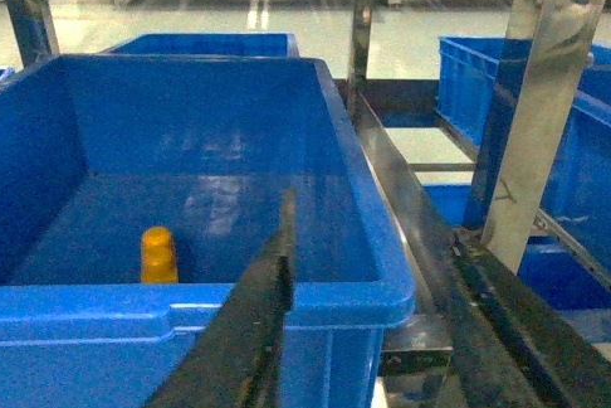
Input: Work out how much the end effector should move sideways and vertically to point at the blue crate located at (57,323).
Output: left: 12.1 centimeters / down: 10.9 centimeters
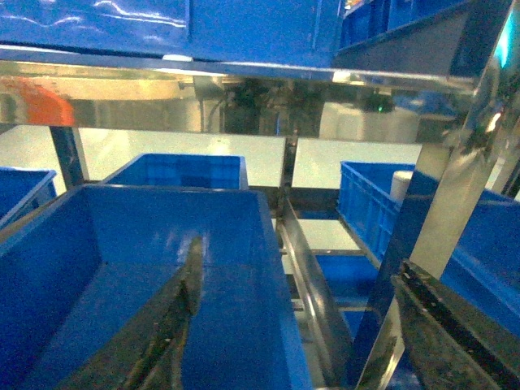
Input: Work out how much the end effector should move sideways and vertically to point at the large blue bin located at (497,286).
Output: right: 28.3 centimeters / down: 23.3 centimeters
